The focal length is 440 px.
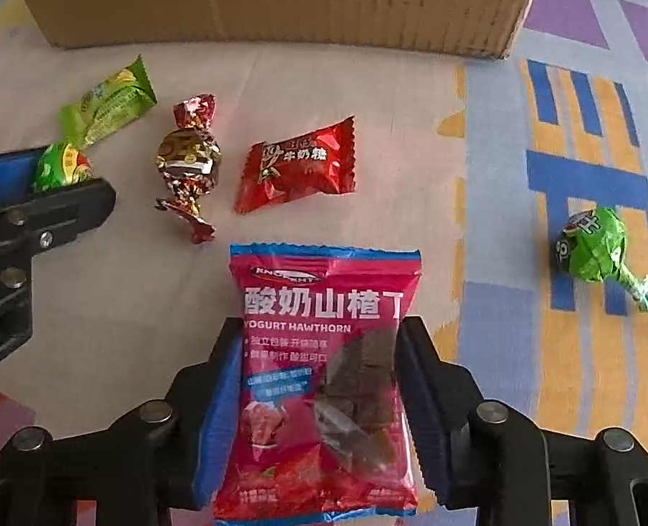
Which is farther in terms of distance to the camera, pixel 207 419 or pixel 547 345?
pixel 547 345

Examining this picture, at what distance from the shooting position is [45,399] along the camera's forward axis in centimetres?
12.5

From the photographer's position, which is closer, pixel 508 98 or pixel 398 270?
pixel 398 270

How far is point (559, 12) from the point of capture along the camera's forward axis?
186 millimetres

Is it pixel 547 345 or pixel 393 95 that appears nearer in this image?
pixel 547 345

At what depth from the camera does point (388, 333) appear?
11.6 cm

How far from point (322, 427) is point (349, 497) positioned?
0.020 meters

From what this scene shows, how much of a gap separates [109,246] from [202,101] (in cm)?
6.3

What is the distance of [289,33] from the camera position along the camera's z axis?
16.8cm

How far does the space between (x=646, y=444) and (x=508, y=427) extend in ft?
0.309

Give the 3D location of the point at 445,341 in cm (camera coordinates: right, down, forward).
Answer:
(3.7, 2.5, 13.0)

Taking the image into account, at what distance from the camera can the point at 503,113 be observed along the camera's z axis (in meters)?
0.160

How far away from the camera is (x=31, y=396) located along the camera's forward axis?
0.409 feet

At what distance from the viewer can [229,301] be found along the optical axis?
5.36 inches

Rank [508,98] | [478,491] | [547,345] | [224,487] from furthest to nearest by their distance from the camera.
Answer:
[508,98] → [547,345] → [224,487] → [478,491]

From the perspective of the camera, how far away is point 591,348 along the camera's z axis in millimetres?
127

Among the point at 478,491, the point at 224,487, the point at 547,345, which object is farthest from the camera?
the point at 547,345

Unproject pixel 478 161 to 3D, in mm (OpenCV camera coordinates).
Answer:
(57, -37, 153)

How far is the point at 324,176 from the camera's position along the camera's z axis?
133 millimetres

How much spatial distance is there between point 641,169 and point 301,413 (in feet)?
0.544

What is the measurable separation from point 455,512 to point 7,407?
153mm

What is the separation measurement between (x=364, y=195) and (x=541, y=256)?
65mm

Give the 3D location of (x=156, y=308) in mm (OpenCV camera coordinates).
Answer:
(-54, 16, 136)
